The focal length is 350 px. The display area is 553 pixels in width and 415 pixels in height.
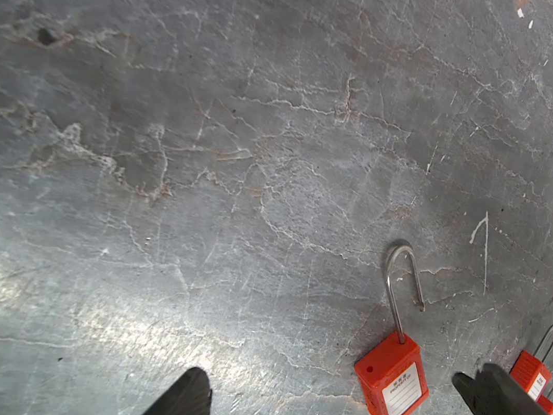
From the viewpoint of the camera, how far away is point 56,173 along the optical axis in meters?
0.133

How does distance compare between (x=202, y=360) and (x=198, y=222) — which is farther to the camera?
(x=202, y=360)

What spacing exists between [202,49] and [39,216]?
0.254ft

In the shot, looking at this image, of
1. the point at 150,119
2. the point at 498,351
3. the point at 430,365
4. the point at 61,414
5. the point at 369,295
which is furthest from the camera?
the point at 498,351

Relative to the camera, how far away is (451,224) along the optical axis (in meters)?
0.220

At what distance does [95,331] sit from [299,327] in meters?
0.092

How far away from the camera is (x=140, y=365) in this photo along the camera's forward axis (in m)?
0.165

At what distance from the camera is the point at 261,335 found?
18.5 cm

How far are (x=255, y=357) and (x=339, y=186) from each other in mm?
92

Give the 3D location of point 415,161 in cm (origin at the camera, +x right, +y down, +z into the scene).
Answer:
(8.2, -2.5, 19.3)

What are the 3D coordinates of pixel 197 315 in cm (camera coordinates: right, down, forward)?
(-3.3, 4.5, 16.8)

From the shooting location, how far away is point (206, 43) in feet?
0.449

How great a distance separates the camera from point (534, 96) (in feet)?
0.720

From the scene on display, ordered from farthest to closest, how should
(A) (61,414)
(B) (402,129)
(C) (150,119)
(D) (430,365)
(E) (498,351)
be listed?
(E) (498,351)
(D) (430,365)
(B) (402,129)
(A) (61,414)
(C) (150,119)

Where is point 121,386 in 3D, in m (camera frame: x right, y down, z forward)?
(-0.062, 0.069, 0.165)

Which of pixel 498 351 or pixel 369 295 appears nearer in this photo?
pixel 369 295

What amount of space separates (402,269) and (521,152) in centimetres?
12.7

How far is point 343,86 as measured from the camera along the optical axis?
163 millimetres

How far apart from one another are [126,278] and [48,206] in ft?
0.119

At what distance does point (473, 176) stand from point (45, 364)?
0.779ft

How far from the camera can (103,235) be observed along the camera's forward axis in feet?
0.474

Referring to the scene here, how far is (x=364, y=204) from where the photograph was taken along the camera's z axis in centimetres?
18.7

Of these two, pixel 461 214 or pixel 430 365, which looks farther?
pixel 430 365
